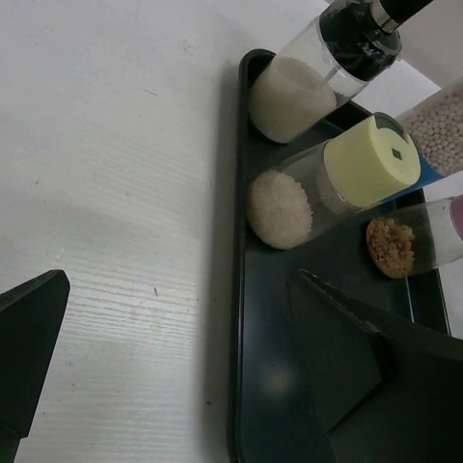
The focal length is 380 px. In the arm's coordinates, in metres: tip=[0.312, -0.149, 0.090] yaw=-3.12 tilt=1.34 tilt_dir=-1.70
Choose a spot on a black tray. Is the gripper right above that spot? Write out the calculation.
Black tray: at (270, 409)
Spot straight below the gripper: (107, 314)
Gap right in the picture ~ 0.115 m
Gap up in the picture ~ -0.049 m
Picture right, in the arm's axes = (cos(yaw), sin(yaw)) = (cos(-3.12), sin(-3.12)) = (-1.000, -0.022)
Picture up, in the arm's axes = (-sin(yaw), cos(yaw)) = (0.022, -1.000)
Move = gap right * picture right + gap up * picture up = 0.115 * (-1.000, -0.022) + (-0.049) * (0.022, -1.000) = (-0.116, 0.046) m
New position = tip + move = (0.312, -0.149) + (-0.116, 0.046) = (0.196, -0.103) m
Distance to move = sqrt((-0.116)**2 + 0.046**2) = 0.125 m
Lined up (within 0.02 m)? 0.125 >= 0.02, so no
